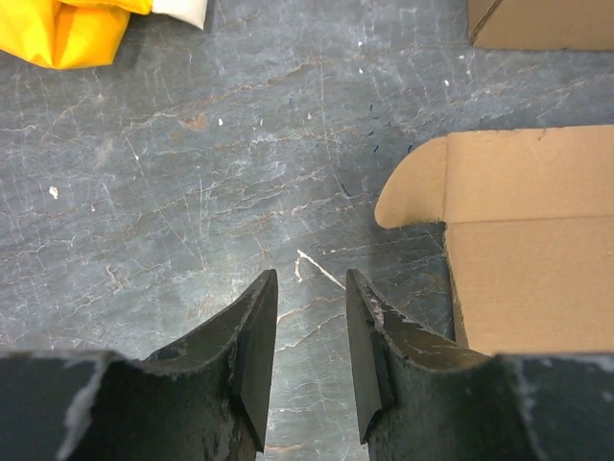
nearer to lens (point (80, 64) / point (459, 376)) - Point (459, 376)
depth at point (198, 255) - 294 mm
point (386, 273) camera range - 297 mm
